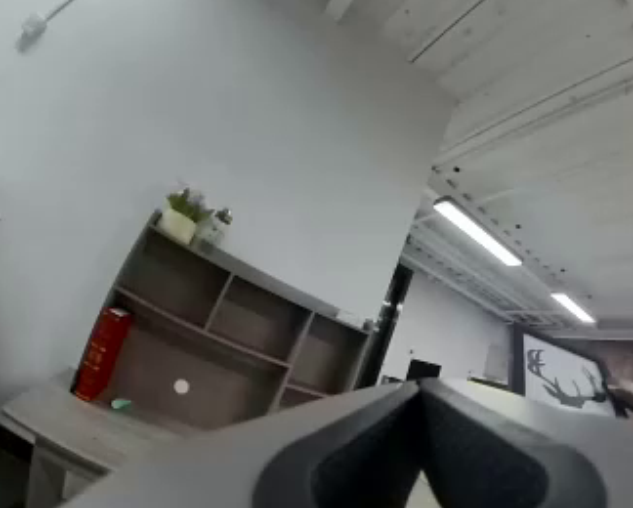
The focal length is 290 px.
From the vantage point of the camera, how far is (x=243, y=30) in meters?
1.193

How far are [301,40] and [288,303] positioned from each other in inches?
49.26

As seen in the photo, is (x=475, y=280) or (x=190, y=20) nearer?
(x=190, y=20)

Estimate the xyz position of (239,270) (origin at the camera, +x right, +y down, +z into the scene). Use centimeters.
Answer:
(-25.6, 5.5, 100.2)

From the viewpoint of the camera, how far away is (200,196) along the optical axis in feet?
3.281

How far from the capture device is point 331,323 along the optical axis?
1.195 m

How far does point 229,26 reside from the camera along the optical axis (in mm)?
1171

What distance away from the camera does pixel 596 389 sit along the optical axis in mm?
223

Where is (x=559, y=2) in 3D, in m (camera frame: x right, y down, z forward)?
(1.045, -1.201, 0.792)

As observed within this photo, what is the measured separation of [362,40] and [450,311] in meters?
3.975

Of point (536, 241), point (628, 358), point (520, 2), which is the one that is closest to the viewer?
point (520, 2)

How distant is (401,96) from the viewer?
149.3cm

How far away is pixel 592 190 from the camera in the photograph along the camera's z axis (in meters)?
1.614

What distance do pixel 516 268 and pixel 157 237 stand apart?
376.9 centimetres

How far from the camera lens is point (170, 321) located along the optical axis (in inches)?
39.24

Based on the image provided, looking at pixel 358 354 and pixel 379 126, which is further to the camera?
pixel 379 126

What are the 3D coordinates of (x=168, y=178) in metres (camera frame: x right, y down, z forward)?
(-0.543, -0.263, 1.055)

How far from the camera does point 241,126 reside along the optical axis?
1167 millimetres

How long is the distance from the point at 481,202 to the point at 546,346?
259.4 cm

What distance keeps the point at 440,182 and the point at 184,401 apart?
246.1 cm

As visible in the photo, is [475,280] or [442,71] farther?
[475,280]

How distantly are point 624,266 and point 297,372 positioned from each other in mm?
3522

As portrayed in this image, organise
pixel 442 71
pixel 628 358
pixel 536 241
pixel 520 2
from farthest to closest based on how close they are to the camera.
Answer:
1. pixel 628 358
2. pixel 536 241
3. pixel 442 71
4. pixel 520 2
